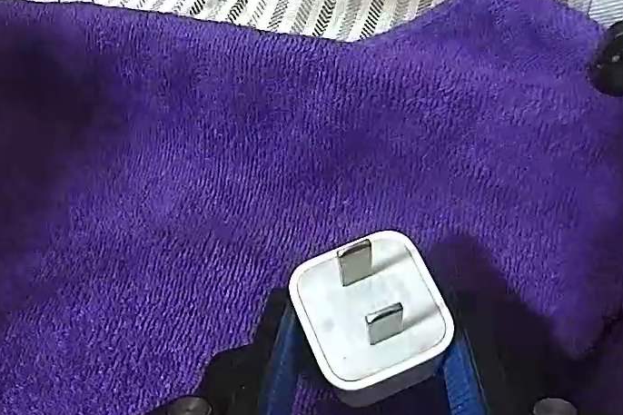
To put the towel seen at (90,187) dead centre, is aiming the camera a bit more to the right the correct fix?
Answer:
no
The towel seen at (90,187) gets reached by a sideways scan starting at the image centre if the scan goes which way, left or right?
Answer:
left
